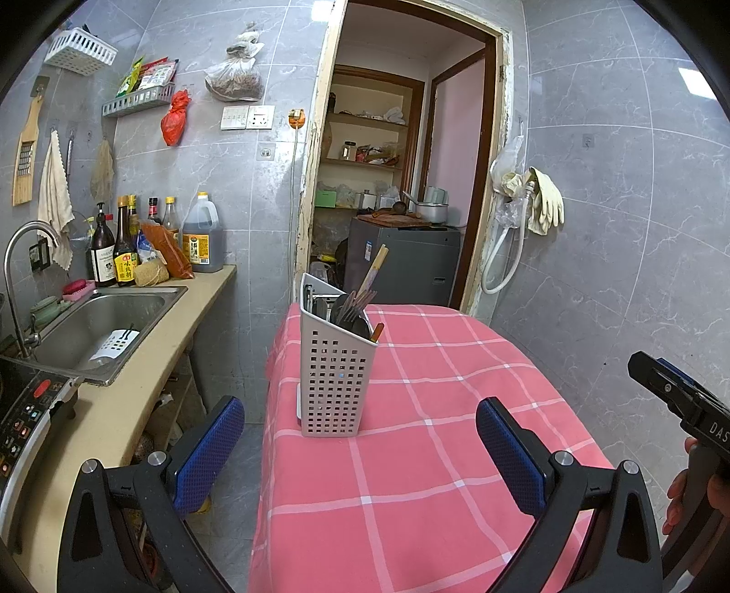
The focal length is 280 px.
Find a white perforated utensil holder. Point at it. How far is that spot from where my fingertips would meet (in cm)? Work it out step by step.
Where the fingertips would meet: at (360, 391), depth ≈ 13.1 cm
White perforated utensil holder: at (336, 357), depth ≈ 26.5 cm
Ahead = object depth - fingertip depth = 26.5 - 13.1 = 13.4 cm
Right of the fingertips ≈ -2.3 cm
Down from the fingertips ≈ 0.2 cm
Distance = √(ahead² + right² + down²) = √(13.4² + (-2.3)² + 0.2²) = 13.6 cm
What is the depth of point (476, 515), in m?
0.214
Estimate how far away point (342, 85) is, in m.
1.661
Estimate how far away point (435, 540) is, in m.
0.191
